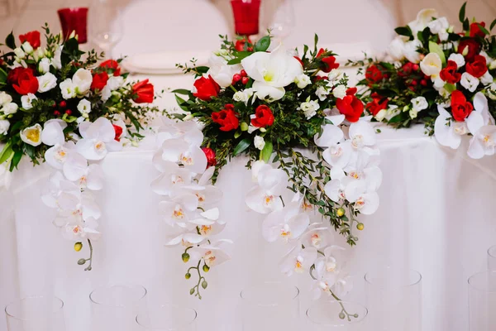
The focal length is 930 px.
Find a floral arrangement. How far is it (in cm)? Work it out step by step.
Location: (279, 152)
Edge pixels: (219, 50), (348, 316)
Size in the image = √((348 - 219)² + (316 - 50)²) = 296 px
Actual size ≈ 61.0 cm
Distance from the camera = focal length · actual size / size in the image = 930 · 61.0 / 296 = 191.7 cm
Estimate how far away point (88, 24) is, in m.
2.715
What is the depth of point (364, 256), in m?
2.085
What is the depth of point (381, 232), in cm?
208.5
